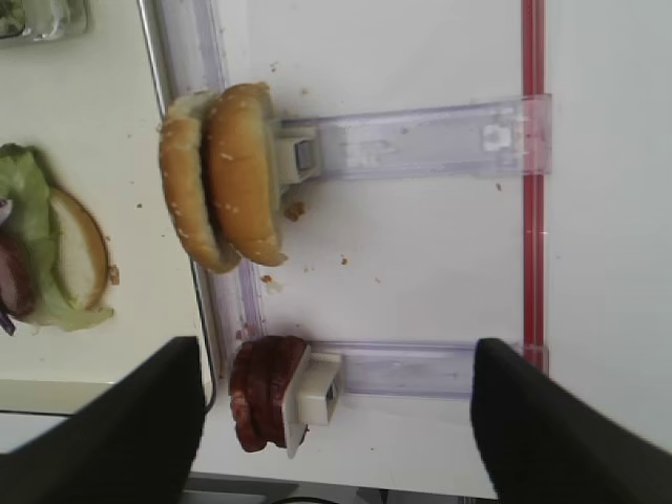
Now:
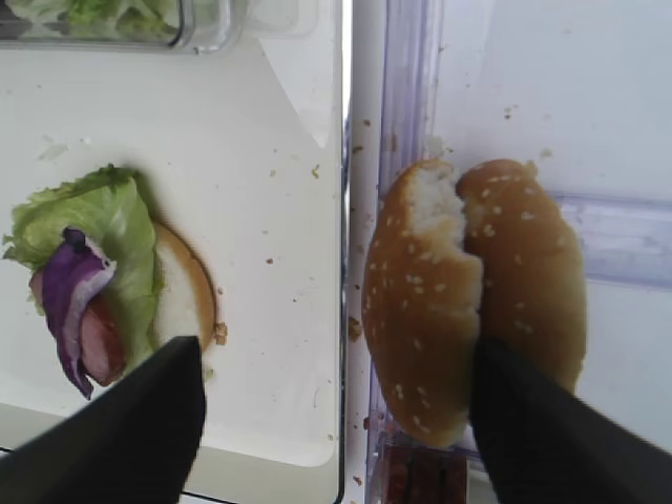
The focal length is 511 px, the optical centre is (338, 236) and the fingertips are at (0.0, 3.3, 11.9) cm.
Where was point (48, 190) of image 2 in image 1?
out of view
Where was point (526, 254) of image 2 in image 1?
[226, 113]
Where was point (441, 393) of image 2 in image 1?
[184, 201]
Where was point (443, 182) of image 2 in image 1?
[199, 96]
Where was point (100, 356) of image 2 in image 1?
[9, 282]
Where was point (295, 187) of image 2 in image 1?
[146, 143]
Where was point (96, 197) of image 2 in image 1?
[1, 167]
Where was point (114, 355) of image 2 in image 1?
[20, 279]
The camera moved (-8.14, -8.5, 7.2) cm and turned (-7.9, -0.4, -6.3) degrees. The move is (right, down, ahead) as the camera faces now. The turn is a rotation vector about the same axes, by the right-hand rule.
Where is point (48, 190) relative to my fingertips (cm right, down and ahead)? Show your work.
Match in image 1: out of view, so can't triangulate
Estimated depth ~ 20.6 cm
Right of the camera = (x - centre x) * depth / focal length = (48 - 338) * 20.6 / 511 = -11.7 cm
Down from the camera = (y - centre y) * depth / focal length = (190 - 236) * 20.6 / 511 = -1.9 cm
From the fingertips = (right, down, depth) - fingertips = (-11.7, -1.9, 20.6) - (0.0, 3.3, 11.9) = (-11.7, -5.2, 8.7) cm
Between the fingers? no
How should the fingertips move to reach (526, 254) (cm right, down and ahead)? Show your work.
Match in image 1: (226, 113)
Lens distortion: small
Corrected for the turn = (226, 113) rotated by (7.9, 0.4, 6.3) degrees = (243, 24)
Parallax in x = 243 - 526 = -283 px
Pixels from centre = 243 - 338 = -95 px
Depth = (focal length * move right - pixels from centre * move ahead) / parallax = (511 * (-8.14) - (-95) * 7.2) / (-283) = (-4159.54 - (-684)) / (-283) = -3475.54 / (-283) = 12.3 cm
Right of the camera = (x - centre x) * depth / focal length = (526 - 338) * 12.3 / 511 = 4.5 cm
Down from the camera = (y - centre y) * depth / focal length = (254 - 236) * 12.3 / 511 = 0.4 cm
From the fingertips = (right, down, depth) - fingertips = (4.5, 0.4, 12.3) - (0.0, 3.3, 11.9) = (4.5, -2.9, 0.4) cm
Between the fingers? no
